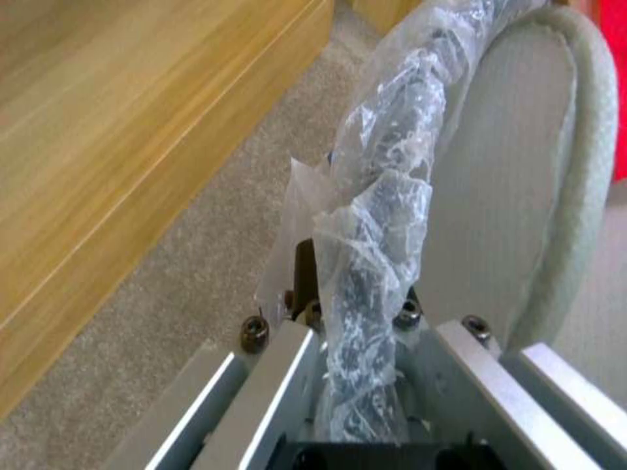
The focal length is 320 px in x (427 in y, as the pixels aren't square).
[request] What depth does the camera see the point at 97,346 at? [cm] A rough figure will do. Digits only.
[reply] 33
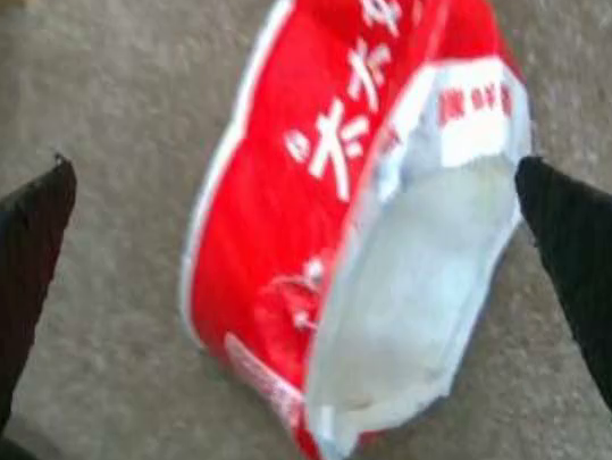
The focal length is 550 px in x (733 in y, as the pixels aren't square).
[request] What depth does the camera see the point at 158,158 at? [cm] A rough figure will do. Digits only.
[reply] 27
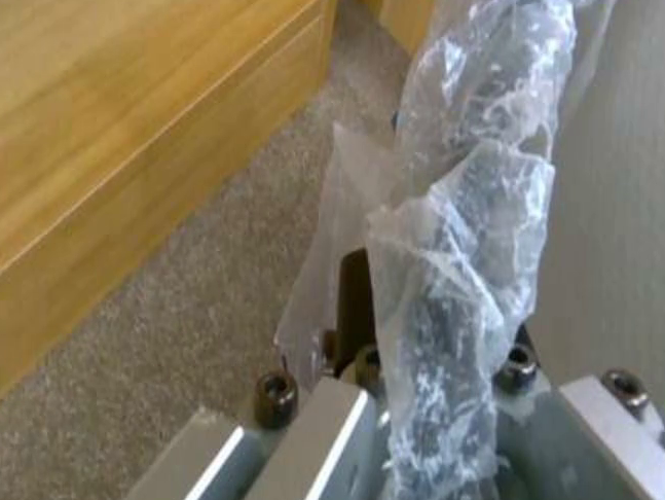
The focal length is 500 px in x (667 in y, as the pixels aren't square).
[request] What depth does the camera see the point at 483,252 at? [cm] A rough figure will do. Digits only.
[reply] 10
